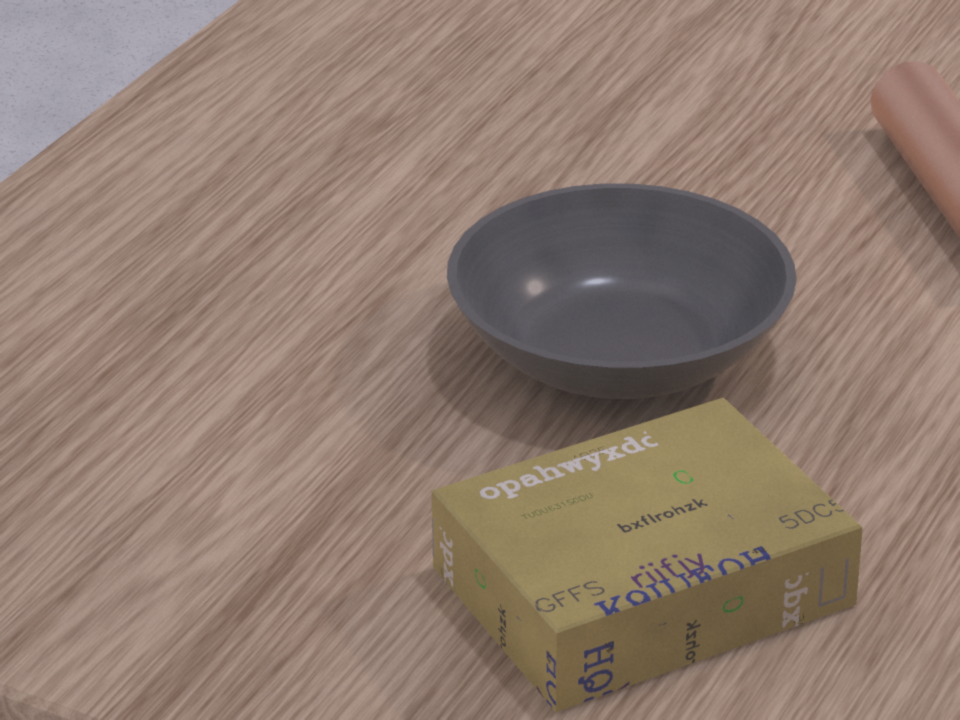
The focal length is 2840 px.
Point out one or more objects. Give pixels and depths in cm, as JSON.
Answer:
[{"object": "bowl", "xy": [621, 287], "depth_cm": 89.6}]

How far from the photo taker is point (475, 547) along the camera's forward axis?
29.59 inches

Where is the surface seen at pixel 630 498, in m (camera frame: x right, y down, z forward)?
(0.041, 0.037, 0.764)

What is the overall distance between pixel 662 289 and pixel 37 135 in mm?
1647

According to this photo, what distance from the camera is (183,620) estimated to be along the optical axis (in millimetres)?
766

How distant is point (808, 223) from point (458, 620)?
0.776 ft

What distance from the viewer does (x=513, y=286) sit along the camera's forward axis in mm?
885

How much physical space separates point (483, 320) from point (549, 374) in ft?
0.13

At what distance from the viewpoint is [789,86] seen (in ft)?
3.34

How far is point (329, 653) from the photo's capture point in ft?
2.48

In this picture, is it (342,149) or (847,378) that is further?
(342,149)

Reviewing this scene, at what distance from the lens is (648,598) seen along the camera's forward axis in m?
0.73

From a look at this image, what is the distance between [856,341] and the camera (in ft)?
2.88

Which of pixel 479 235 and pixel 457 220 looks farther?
pixel 457 220

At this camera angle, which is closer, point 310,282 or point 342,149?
point 310,282

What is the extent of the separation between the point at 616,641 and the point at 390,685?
0.06 meters

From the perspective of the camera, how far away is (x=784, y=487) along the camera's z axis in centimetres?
76.8

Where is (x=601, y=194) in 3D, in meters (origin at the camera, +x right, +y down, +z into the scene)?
(0.039, -0.052, 0.899)
